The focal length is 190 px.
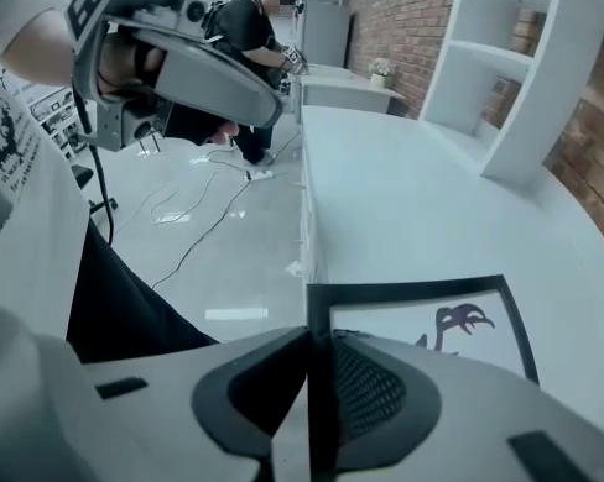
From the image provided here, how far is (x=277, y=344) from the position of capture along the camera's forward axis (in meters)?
0.086

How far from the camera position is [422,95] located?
2.304ft

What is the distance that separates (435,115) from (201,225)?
1.354 metres

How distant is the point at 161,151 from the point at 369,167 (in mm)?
2610

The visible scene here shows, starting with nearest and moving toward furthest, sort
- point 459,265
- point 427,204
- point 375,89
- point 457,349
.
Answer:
point 457,349 < point 459,265 < point 427,204 < point 375,89

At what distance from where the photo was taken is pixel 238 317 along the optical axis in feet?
2.774

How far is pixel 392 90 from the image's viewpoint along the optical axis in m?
0.895

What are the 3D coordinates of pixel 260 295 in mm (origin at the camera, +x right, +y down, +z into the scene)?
(-209, 275, 909)

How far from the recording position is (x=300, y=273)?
3.225 ft

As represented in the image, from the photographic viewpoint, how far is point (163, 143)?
77.84 inches

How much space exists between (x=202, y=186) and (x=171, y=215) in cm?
35.9

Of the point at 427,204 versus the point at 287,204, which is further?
the point at 287,204

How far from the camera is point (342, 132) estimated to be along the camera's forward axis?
1.076ft

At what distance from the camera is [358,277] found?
15.0 cm

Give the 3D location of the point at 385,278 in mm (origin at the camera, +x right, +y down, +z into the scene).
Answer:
(71, 33, 148)

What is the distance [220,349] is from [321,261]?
0.356 feet

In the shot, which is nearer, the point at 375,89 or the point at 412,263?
the point at 412,263

